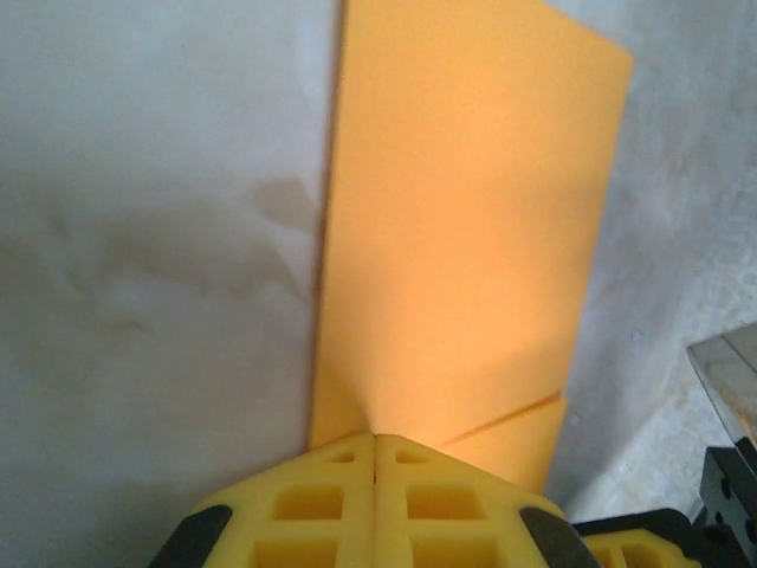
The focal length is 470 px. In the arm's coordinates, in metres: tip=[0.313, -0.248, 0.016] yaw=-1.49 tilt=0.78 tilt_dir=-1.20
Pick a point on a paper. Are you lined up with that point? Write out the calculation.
Paper: pixel (461, 212)
Going straight down, the gripper lands at: (367, 453)
Error right in the image ≈ 0.023 m
Error up in the image ≈ 0.048 m
Image right, in the arm's axes = (cos(yaw), sin(yaw)) = (cos(-1.49), sin(-1.49)) = (0.081, -0.997)
Image up, in the arm's axes = (-sin(yaw), cos(yaw)) = (0.997, 0.081)
Move = error right * image right + error up * image up = 0.023 * (0.081, -0.997) + 0.048 * (0.997, 0.081) = (0.050, -0.019) m
Goal = tip + move = (0.313, -0.248) + (0.050, -0.019) = (0.363, -0.267) m
Distance to move = sqrt(0.050^2 + (-0.019)^2) = 0.053 m
Lined up (within 0.02 m)? 0.053 >= 0.02, so no
